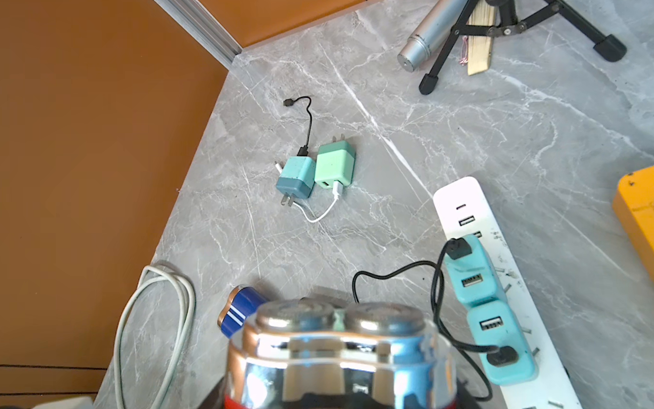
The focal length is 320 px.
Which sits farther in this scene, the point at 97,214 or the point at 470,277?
the point at 97,214

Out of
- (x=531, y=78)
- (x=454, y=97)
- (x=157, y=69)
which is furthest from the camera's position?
(x=157, y=69)

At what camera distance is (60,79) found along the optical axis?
51.1cm

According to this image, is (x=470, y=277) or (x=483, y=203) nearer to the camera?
(x=470, y=277)

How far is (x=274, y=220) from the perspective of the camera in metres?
0.43

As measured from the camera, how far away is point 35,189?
1.609 ft

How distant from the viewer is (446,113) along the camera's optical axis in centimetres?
34.6

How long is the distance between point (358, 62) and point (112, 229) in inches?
18.92

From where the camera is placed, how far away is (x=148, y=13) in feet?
2.00

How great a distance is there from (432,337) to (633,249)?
241 mm

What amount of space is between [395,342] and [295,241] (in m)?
0.34

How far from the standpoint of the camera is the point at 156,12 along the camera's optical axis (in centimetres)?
61.8

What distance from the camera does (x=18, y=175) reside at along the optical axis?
18.73 inches

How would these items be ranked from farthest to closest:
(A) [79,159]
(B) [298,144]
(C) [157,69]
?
(C) [157,69] > (A) [79,159] > (B) [298,144]

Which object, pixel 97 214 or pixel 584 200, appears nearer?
pixel 584 200

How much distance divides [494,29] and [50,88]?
61.0cm

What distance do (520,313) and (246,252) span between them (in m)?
0.33

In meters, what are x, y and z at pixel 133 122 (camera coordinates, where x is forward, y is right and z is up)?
(0.589, -0.342, 0.135)

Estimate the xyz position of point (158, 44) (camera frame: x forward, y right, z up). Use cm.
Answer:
(62.1, -31.5, 27.9)

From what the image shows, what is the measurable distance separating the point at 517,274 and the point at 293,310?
0.21 m

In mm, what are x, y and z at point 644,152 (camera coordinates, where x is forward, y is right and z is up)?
(233, 239, 36)

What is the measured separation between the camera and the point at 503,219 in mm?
272

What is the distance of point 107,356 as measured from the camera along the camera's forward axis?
1.849ft
